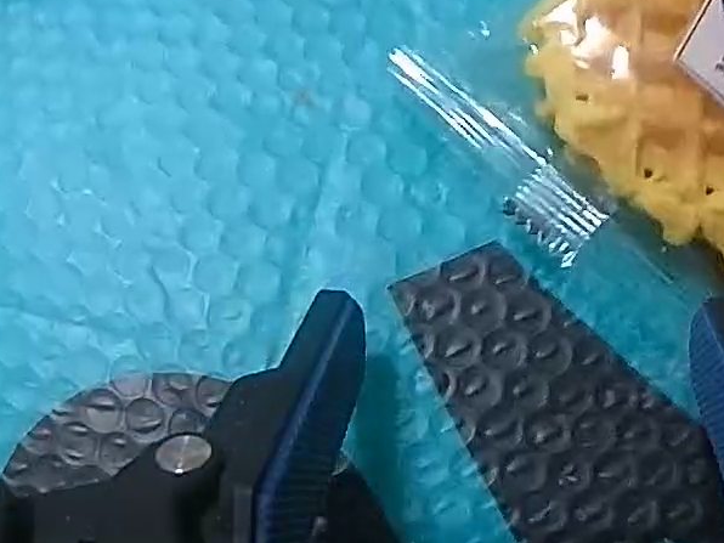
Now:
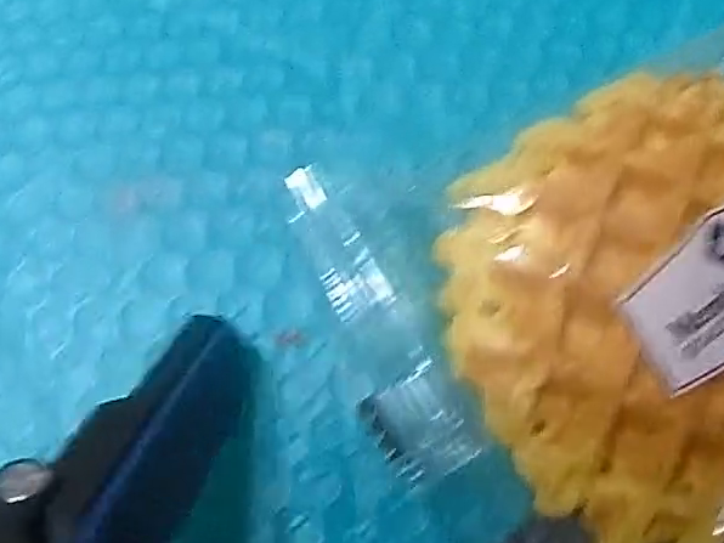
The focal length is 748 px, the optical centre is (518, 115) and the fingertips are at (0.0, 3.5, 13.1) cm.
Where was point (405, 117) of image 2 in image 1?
out of view
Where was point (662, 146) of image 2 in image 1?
out of view
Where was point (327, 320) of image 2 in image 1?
[349, 62]
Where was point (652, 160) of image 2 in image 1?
out of view
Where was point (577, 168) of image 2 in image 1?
out of view
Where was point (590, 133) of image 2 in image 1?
out of view
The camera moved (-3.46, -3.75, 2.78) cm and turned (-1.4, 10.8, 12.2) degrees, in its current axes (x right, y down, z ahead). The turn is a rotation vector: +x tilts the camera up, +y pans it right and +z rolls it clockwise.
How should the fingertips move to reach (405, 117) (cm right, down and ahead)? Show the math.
Same point in image 1: out of view, so can't triangulate
Depth ≈ 14.1 cm
Right of the camera = (x − centre x) × depth ÷ focal length = (405 − 518) × 14.1 ÷ 748 = -2.1 cm
Down from the camera = (y − centre y) × depth ÷ focal length = (117 − 115) × 14.1 ÷ 748 = 0.0 cm
From the fingertips = (right, down, depth) − fingertips = (-2.1, 0.0, 14.1) − (0.0, 3.5, 13.1) = (-2.1, -3.5, 1.0) cm
Would the fingertips close on that exact spot? no
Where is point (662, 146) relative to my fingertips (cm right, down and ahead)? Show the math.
Same point in image 1: out of view, so can't triangulate
Depth ≈ 12.4 cm
Right of the camera = (x − centre x) × depth ÷ focal length = (662 − 518) × 12.4 ÷ 748 = 2.4 cm
Down from the camera = (y − centre y) × depth ÷ focal length = (146 − 115) × 12.4 ÷ 748 = 0.5 cm
From the fingertips = (right, down, depth) − fingertips = (2.4, 0.5, 12.4) − (0.0, 3.5, 13.1) = (2.4, -3.0, -0.7) cm
Would the fingertips close on that exact spot? no
